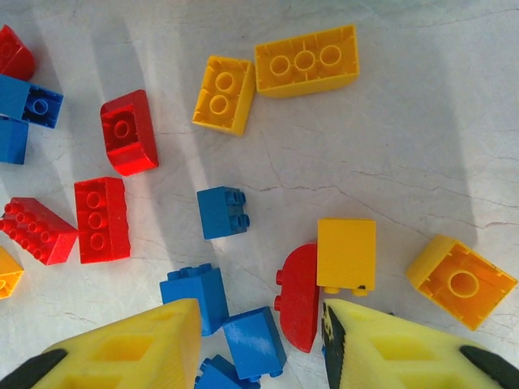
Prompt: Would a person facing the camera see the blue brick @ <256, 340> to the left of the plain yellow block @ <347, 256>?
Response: No

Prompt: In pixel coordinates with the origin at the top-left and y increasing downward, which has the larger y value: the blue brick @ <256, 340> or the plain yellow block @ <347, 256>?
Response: The blue brick

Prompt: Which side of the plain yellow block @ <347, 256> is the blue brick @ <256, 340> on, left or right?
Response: Left

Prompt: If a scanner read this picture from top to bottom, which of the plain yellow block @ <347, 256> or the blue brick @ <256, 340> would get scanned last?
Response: The blue brick

